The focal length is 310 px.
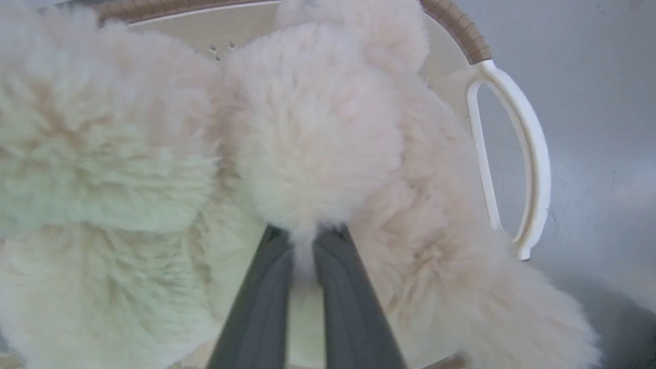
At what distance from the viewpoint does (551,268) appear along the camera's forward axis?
35.0cm

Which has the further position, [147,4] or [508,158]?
[508,158]

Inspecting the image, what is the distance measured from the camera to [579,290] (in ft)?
1.160

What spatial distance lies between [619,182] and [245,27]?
438 mm

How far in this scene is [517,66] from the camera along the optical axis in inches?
14.07

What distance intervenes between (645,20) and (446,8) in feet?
1.306

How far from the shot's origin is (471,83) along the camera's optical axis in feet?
0.654

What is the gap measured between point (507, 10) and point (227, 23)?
1.113ft

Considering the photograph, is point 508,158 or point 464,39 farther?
point 508,158

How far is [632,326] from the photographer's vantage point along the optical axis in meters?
0.358

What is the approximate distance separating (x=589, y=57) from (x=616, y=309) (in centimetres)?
29.5

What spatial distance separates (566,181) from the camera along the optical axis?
14.11 inches

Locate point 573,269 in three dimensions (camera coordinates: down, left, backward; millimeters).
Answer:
(94, -271, -354)

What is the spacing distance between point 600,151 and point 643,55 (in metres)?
0.144

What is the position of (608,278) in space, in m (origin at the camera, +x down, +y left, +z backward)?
(0.106, -0.316, -0.358)

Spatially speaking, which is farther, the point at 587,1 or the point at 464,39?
the point at 587,1

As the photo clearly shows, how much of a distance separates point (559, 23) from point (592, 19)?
4.8 cm

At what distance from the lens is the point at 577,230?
0.357 meters

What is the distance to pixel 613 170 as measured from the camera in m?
0.366

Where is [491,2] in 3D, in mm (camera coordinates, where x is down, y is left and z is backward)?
(-211, -188, -357)

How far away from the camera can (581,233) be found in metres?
0.357
